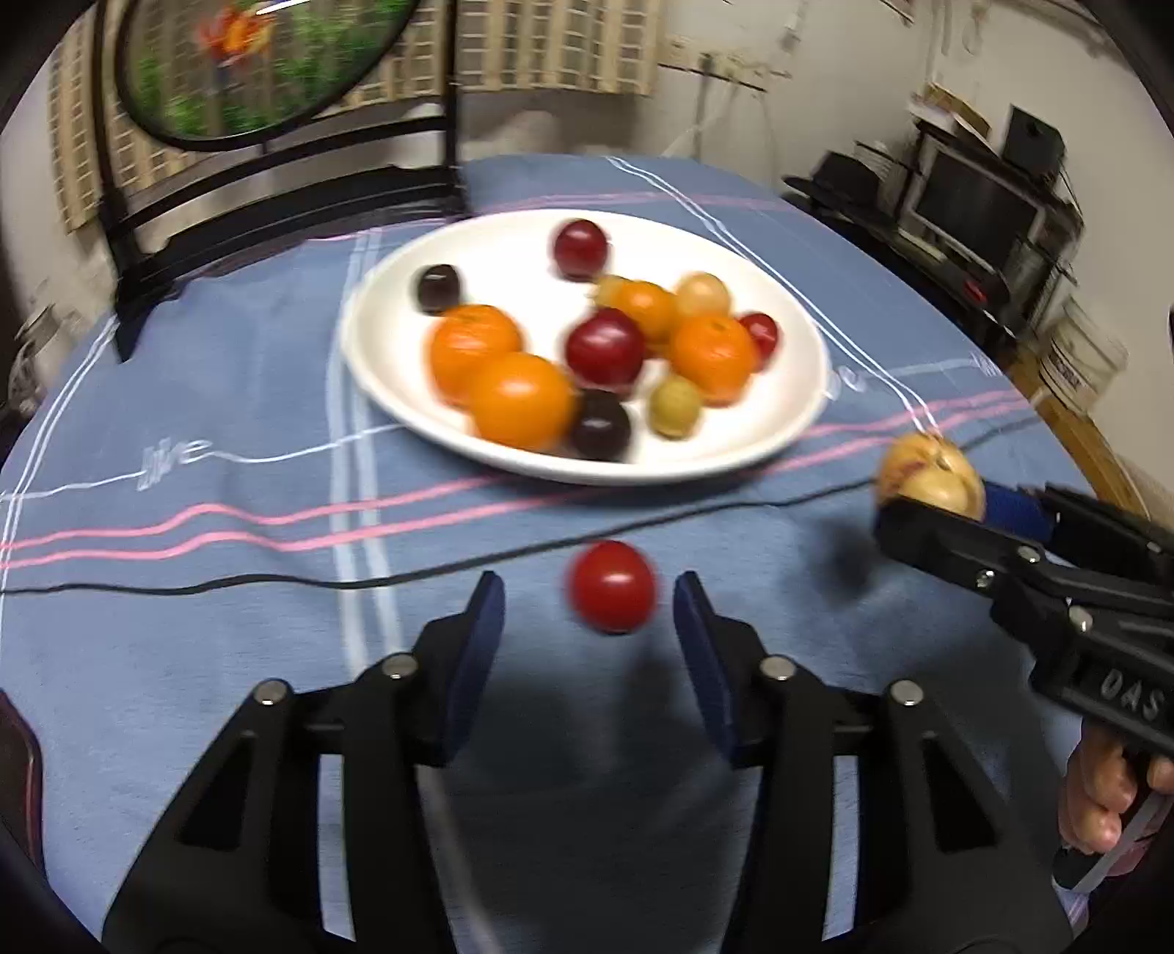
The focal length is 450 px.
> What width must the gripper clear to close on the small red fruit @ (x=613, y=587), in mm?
The small red fruit @ (x=613, y=587): about 28 millimetres.
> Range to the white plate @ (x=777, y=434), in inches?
Approximately 6.4 inches.
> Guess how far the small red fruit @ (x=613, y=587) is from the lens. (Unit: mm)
131 millimetres, roughly.
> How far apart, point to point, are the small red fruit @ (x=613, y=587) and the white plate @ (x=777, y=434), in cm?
About 8.7 centimetres apart.
